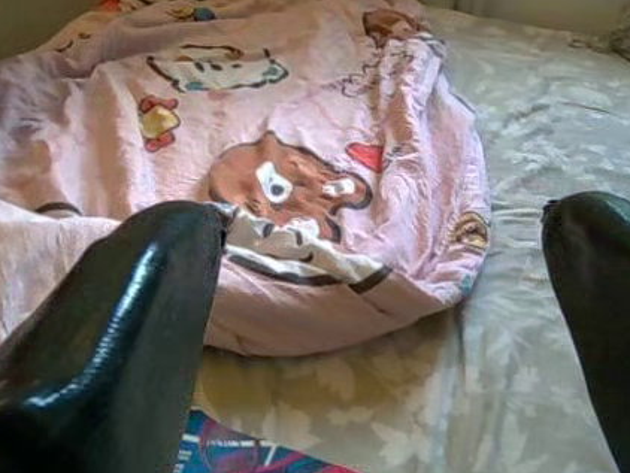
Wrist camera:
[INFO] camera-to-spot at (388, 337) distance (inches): 21.8
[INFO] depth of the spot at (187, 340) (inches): 3.4
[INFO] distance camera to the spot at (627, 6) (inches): 47.3
